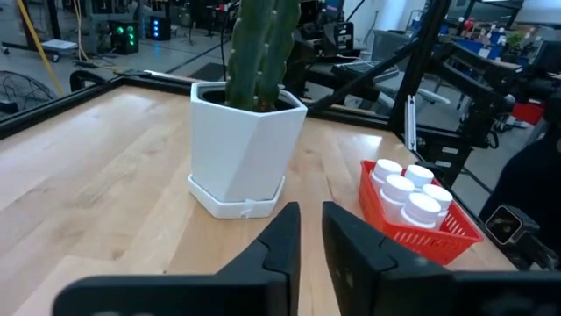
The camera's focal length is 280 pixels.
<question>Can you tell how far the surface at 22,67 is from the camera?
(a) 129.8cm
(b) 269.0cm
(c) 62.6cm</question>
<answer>(b) 269.0cm</answer>
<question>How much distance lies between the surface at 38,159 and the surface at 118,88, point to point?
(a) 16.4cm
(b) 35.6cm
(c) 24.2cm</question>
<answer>(b) 35.6cm</answer>
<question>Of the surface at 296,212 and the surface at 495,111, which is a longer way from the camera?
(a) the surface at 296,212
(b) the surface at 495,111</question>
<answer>(b) the surface at 495,111</answer>
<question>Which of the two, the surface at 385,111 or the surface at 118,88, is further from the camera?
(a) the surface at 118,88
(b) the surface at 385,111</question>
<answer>(b) the surface at 385,111</answer>
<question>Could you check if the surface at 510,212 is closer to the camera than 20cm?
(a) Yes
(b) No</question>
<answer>(b) No</answer>
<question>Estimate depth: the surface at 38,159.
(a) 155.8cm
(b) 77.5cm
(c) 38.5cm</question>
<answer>(c) 38.5cm</answer>
